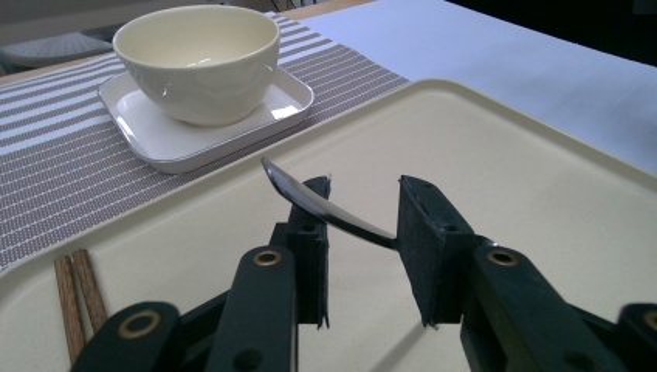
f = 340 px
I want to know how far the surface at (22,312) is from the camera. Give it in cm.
Roughly 17 cm

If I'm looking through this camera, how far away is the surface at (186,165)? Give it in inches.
Roughly 9 in

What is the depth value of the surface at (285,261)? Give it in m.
Roughly 0.07 m

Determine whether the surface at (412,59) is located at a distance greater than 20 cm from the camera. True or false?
True

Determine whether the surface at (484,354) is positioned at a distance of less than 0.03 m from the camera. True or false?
False

